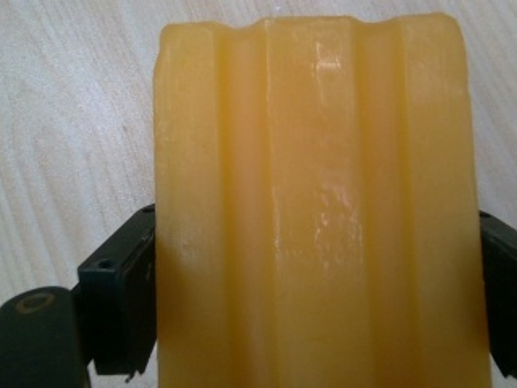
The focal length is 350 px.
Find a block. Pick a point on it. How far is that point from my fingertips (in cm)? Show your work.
Where the fingertips would meet: pixel (301, 214), depth ≈ 11.2 cm
Block: pixel (320, 210), depth ≈ 7.5 cm
Forward = object depth - fingertip depth = 7.5 - 11.2 = -3.7 cm
Right of the fingertips ≈ 0.1 cm
Down from the fingertips ≈ -0.3 cm
Distance = sqrt(forward^2 + right^2 + down^2) = sqrt((-3.7)^2 + 0.1^2 + (-0.3)^2) = 3.7 cm
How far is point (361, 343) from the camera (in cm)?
6.4
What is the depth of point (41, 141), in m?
0.11
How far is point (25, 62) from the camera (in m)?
0.11
